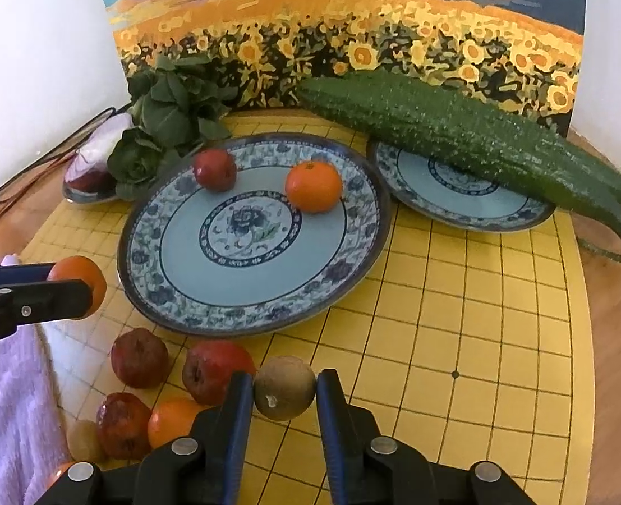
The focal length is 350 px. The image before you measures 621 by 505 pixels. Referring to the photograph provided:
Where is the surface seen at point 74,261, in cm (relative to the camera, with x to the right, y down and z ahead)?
(-12.4, 0.1, 15.1)

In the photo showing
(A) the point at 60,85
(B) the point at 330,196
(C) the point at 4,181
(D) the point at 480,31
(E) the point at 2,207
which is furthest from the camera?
(C) the point at 4,181

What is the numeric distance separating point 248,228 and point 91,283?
0.103 meters

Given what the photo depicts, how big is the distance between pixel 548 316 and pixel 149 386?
221 millimetres

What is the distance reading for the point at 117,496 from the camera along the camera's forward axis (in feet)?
0.178

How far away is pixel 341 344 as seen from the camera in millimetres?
167

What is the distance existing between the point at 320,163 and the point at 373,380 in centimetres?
12.9

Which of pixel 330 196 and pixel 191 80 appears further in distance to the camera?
pixel 191 80

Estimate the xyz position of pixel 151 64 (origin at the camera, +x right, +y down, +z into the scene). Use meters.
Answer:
(-0.174, -0.221, 0.323)

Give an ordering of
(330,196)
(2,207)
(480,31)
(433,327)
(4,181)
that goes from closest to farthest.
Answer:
(433,327), (330,196), (480,31), (2,207), (4,181)

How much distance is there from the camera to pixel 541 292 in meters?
0.171

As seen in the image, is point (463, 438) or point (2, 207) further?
point (2, 207)

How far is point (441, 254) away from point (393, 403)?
0.307ft

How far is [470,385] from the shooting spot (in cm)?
14.5

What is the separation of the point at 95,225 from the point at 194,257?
126 millimetres

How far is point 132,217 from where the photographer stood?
8.70 inches

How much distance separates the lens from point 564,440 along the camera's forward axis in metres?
0.117

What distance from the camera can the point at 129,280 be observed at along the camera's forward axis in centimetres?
18.6

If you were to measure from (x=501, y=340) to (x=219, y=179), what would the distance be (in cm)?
20.3

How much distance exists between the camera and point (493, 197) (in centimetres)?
21.6

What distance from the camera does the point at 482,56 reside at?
9.93 inches

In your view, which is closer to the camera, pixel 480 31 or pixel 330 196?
pixel 330 196

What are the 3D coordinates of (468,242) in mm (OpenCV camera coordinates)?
(98, -8, 199)
